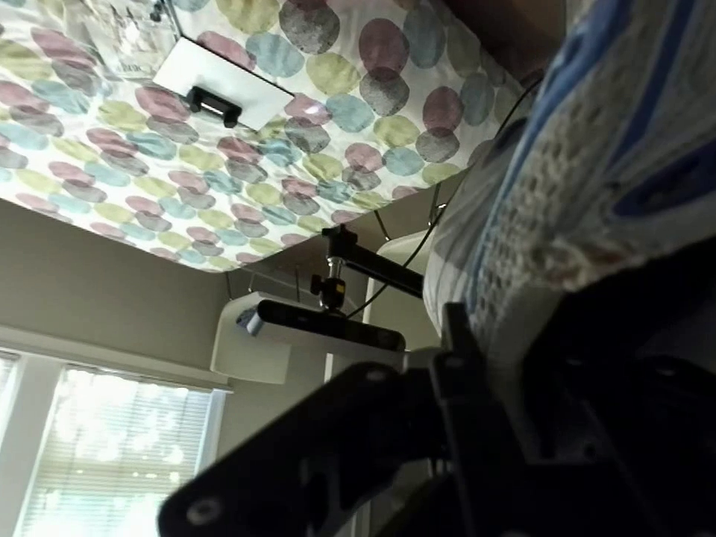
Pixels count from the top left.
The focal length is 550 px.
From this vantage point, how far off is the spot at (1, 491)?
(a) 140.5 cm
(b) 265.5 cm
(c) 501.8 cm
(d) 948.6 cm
b
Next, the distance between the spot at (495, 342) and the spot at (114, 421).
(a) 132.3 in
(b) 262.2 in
a
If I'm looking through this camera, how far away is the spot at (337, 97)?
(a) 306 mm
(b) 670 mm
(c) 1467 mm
c
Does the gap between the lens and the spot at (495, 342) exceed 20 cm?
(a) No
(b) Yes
a
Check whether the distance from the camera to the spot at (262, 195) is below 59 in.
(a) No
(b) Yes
a
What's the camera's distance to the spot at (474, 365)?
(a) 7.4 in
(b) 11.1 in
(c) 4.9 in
c
